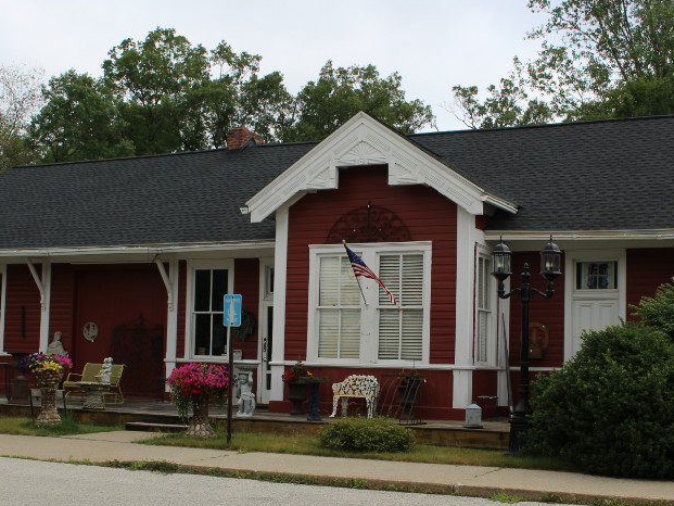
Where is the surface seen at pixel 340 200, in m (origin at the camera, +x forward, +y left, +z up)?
(17.05, -0.06, 0.92)

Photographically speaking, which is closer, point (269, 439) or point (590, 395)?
point (590, 395)

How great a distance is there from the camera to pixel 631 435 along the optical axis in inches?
444

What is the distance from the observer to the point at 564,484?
10.8m

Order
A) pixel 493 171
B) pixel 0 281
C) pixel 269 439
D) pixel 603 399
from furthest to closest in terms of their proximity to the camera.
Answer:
pixel 0 281 → pixel 493 171 → pixel 269 439 → pixel 603 399

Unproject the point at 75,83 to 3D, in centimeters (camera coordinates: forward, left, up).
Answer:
(4706, 1261, 818)

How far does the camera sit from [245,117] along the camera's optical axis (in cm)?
5074

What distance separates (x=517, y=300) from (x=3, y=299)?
1219 cm

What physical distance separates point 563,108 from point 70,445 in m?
34.2

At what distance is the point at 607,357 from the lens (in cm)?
1215

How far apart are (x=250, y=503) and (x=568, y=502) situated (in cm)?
336

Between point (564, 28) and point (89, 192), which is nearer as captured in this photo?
point (89, 192)

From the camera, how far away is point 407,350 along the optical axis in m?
16.2

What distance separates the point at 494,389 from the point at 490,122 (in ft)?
98.7

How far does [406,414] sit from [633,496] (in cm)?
621

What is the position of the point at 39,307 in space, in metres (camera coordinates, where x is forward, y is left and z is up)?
(22.21, 6.83, -1.26)

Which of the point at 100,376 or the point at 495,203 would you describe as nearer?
the point at 495,203

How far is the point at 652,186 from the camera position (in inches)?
656

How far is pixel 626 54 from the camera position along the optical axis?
43.1 meters

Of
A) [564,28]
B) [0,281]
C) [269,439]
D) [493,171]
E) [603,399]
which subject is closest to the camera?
[603,399]

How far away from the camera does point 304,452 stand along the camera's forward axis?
13691 millimetres

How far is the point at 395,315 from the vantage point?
1633cm

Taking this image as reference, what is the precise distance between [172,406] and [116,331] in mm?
3369
